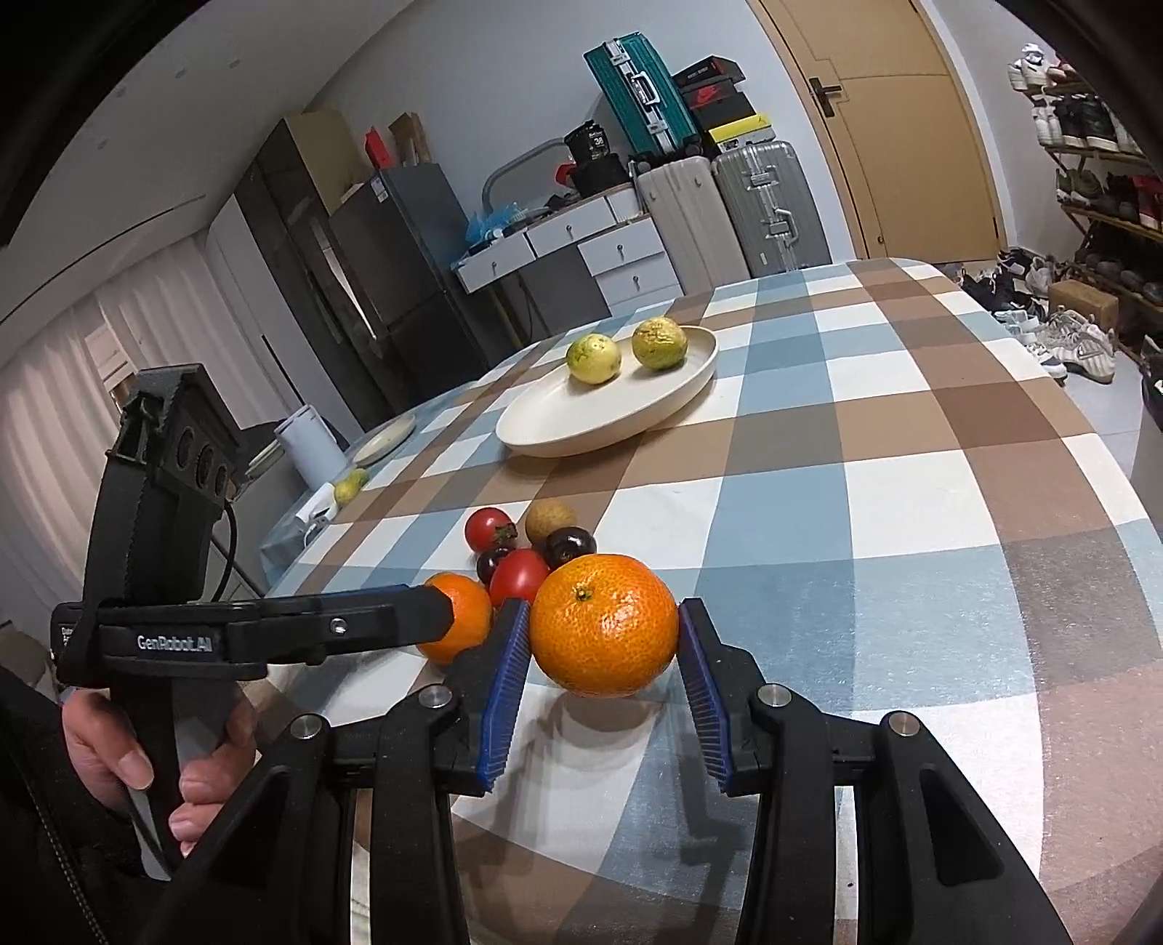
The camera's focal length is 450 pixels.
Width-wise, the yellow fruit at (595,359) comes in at 4.9 centimetres.
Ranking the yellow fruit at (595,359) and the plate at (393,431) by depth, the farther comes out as the plate.
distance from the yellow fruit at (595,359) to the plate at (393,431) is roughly 86.4 centimetres
